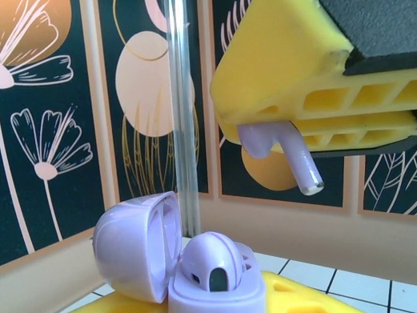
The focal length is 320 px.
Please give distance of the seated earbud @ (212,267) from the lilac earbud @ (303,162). 0.043 m.
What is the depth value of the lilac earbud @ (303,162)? 0.088 m.
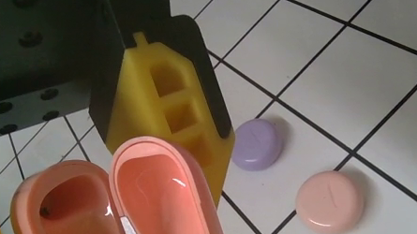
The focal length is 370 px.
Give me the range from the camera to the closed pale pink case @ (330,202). 0.266 m.
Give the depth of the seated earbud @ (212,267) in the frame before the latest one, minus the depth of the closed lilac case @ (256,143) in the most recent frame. -0.263 m.
